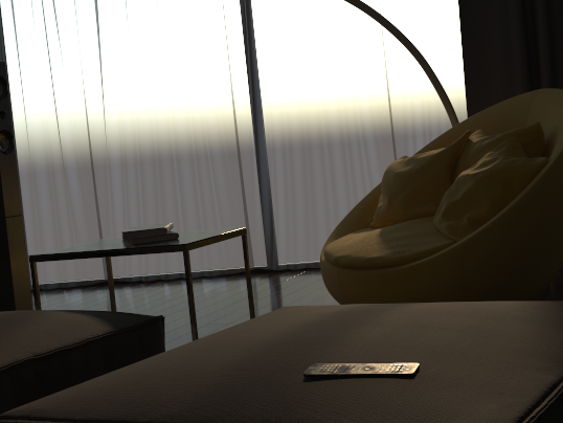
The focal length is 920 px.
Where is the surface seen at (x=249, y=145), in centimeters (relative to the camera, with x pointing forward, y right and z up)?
(650, -22, 46)

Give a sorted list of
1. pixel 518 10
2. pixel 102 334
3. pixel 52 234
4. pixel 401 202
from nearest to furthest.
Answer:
pixel 102 334
pixel 401 202
pixel 518 10
pixel 52 234

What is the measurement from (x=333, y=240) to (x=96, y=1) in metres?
3.08

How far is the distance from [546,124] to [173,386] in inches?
106

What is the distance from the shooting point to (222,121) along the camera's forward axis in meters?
6.50

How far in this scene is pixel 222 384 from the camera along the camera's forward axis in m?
1.74

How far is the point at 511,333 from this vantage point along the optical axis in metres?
1.83

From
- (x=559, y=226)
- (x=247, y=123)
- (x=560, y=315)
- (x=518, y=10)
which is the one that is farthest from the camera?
(x=247, y=123)

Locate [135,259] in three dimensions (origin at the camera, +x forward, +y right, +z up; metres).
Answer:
(6.81, -1.02, -0.33)

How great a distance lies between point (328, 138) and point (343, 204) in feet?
1.52

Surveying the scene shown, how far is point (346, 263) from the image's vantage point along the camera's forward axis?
382cm

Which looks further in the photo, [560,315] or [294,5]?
[294,5]

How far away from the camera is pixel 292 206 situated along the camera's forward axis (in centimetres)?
639

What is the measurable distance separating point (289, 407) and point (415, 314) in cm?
54

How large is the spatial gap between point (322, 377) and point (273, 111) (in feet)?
15.8

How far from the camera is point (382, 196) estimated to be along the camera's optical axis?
178 inches

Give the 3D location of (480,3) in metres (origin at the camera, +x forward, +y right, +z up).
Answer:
(5.57, 1.23, 1.29)

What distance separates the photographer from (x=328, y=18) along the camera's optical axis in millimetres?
6257

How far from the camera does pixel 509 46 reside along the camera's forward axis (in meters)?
5.49

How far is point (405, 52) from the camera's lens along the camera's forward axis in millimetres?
6069

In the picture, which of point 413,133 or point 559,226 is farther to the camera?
point 413,133

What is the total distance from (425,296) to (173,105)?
11.5 feet

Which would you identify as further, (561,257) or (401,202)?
(401,202)
